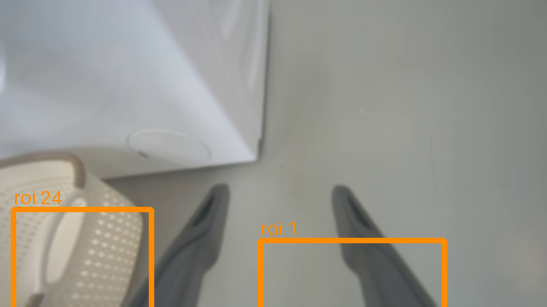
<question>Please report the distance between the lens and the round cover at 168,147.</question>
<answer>approximately 336 mm</answer>
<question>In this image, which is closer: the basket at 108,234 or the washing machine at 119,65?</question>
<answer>the washing machine</answer>
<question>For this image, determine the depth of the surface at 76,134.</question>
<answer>approximately 314 mm</answer>
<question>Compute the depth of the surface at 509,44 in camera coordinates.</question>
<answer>approximately 360 mm</answer>
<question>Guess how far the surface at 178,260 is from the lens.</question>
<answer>approximately 68 mm</answer>
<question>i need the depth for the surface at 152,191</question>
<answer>approximately 419 mm</answer>
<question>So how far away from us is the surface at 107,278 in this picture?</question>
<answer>approximately 312 mm</answer>
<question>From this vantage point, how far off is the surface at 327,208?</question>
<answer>approximately 324 mm</answer>
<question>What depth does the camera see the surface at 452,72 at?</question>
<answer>approximately 365 mm</answer>
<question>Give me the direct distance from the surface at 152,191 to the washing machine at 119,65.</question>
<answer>approximately 252 mm</answer>
